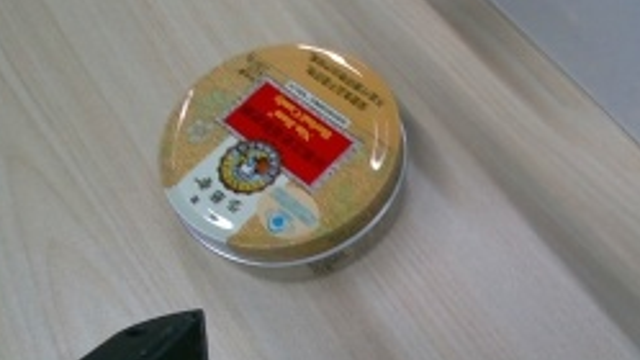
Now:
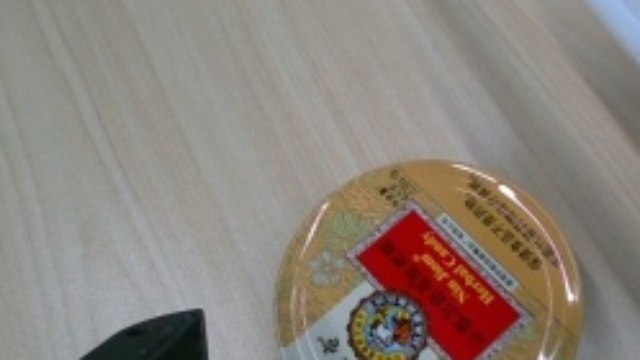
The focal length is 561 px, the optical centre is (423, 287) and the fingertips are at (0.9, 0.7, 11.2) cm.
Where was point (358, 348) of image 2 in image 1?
[227, 182]
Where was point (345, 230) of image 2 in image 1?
[213, 102]
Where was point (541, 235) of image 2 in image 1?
[367, 86]
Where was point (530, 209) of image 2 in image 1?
[357, 69]
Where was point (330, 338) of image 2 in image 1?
[204, 178]
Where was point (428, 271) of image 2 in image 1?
[279, 122]
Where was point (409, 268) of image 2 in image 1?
[265, 122]
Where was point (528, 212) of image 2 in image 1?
[355, 71]
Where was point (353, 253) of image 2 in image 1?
[220, 117]
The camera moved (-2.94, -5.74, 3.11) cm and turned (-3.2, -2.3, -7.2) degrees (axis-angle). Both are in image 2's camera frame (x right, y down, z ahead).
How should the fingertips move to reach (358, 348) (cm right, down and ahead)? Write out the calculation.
In image 1: (227, 182)
Lens distortion: small
Corrected for the turn = (227, 182) rotated by (3.2, 2.3, 7.2) degrees = (266, 128)
Parallax in y = 128 - 348 = -220 px
Pixels from centre = 128 - 287 = -159 px
Depth = (focal length * move down - pixels from centre * move ahead) / parallax = (561 * (-5.74) - (-159) * 3.11) / (-220) = (-3220.14 - (-494.49)) / (-220) = -2725.65 / (-220) = 12.4 cm
Right of the camera = (x - centre x) * depth / focal length = (358 - 423) * 12.4 / 561 = -1.4 cm
Down from the camera = (y - centre y) * depth / focal length = (348 - 287) * 12.4 / 561 = 1.3 cm
Offset = (right, down, depth) - fingertips = (-1.4, 1.3, 12.4) - (0.9, 0.7, 11.2) = (-2.3, 0.6, 1.2) cm
Would closing now pinch that exact spot? maybe
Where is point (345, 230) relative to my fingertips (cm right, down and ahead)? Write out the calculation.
In image 1: (213, 102)
Lens distortion: small
Corrected for the turn = (213, 102) rotated by (3.2, 2.3, 7.2) degrees = (261, 45)
Parallax in y = 45 - 230 = -185 px
Pixels from centre = 45 - 287 = -242 px
Depth = (focal length * move down - pixels from centre * move ahead) / parallax = (561 * (-5.74) - (-242) * 3.11) / (-185) = (-3220.14 - (-752.62)) / (-185) = -2467.52 / (-185) = 13.3 cm
Right of the camera = (x - centre x) * depth / focal length = (345 - 423) * 13.3 / 561 = -1.8 cm
Down from the camera = (y - centre y) * depth / focal length = (230 - 287) * 13.3 / 561 = -1.4 cm
Offset = (right, down, depth) - fingertips = (-1.8, -1.4, 13.3) - (0.9, 0.7, 11.2) = (-2.7, -2.1, 2.1) cm
Would closing now pinch that exact spot? no
